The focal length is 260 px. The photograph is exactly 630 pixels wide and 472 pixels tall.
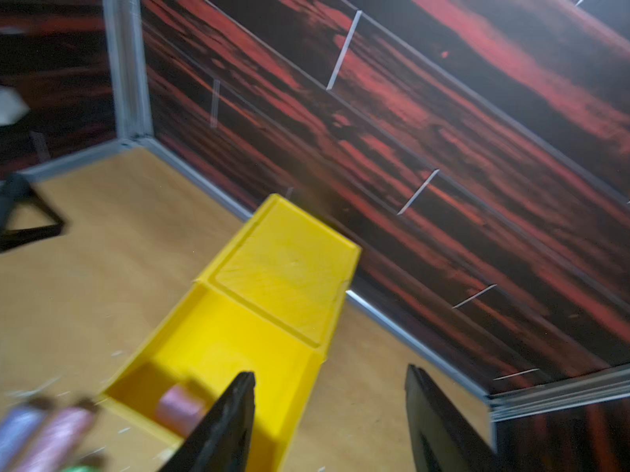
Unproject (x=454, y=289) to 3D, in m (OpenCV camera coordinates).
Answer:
(0.302, 0.108, 0.559)

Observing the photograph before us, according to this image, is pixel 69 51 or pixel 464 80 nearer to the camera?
pixel 464 80

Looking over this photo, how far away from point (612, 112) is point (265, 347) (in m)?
0.526

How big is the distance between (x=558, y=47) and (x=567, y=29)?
0.016 metres

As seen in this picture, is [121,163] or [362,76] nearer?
[362,76]

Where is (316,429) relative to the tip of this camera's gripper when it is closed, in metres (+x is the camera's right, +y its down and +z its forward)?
(0.000, 0.284, 0.396)

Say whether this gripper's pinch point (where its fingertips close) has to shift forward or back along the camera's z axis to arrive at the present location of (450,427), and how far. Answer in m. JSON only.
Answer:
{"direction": "back", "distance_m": 0.029}

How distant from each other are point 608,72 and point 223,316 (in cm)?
55.8

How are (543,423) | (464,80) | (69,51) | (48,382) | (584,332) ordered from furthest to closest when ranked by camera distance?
(543,423) > (69,51) > (584,332) > (48,382) > (464,80)

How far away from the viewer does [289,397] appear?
34.6 cm

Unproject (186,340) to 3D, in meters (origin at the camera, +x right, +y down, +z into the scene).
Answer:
(-0.168, 0.128, 0.354)

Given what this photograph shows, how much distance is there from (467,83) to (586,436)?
640 mm

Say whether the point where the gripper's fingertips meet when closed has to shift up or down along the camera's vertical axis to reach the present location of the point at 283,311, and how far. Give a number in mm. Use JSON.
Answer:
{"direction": "down", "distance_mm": 44}

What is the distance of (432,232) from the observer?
505mm

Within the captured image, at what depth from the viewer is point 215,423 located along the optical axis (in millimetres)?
75

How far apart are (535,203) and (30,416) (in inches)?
30.19

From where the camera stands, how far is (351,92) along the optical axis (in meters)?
0.432

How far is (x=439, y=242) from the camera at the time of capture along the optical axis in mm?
510

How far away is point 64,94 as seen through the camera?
21.84 inches

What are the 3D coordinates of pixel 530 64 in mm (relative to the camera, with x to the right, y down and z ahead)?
(269, -199, 318)

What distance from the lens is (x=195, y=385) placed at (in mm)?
332

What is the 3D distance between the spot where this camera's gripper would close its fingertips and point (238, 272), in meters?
0.285

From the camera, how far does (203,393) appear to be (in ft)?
1.081

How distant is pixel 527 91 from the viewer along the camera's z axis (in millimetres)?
332

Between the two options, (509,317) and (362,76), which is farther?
(509,317)

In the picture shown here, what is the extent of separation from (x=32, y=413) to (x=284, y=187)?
51.0 cm

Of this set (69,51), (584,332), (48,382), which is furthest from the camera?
(69,51)
